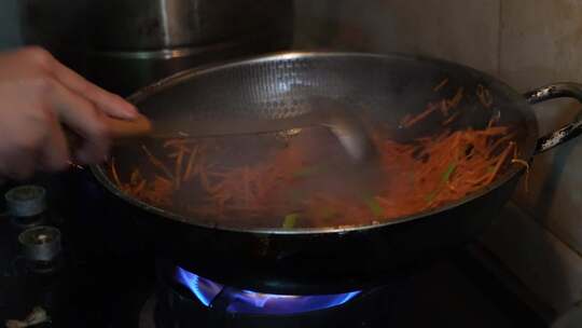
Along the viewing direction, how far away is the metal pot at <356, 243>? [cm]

Around 71.4 centimetres

